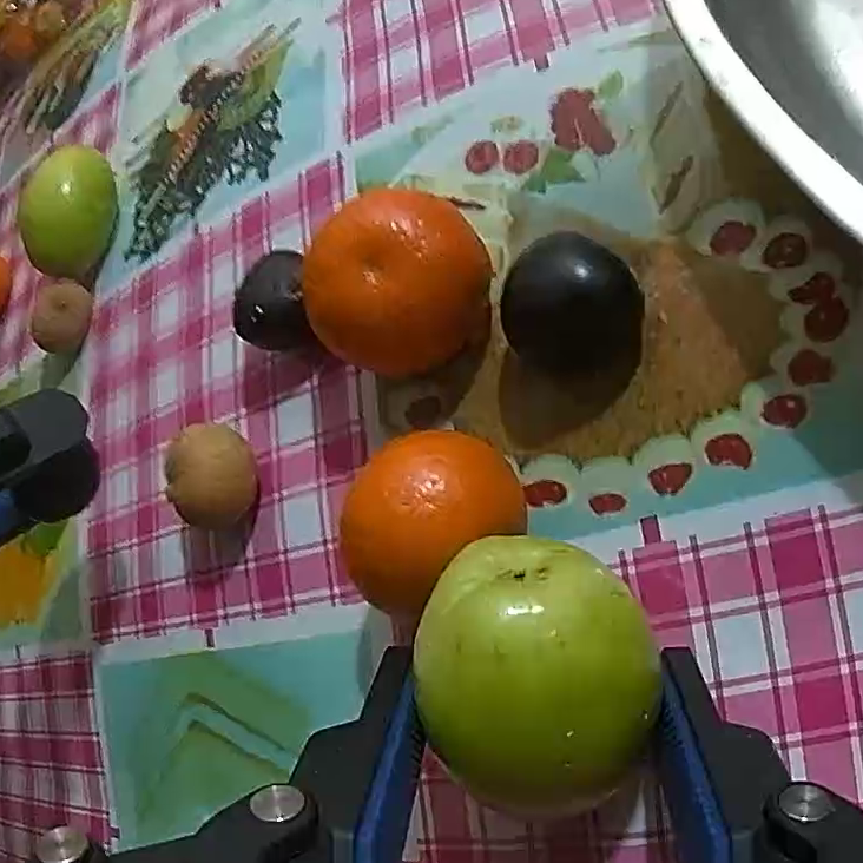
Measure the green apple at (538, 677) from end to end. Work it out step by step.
Real size: about 3.5 cm
Edge pixels: (415, 677), (660, 677)
Apparent size = 660 - 415 = 245 px
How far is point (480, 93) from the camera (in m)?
0.168
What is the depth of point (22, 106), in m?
0.306
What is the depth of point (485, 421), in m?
0.155
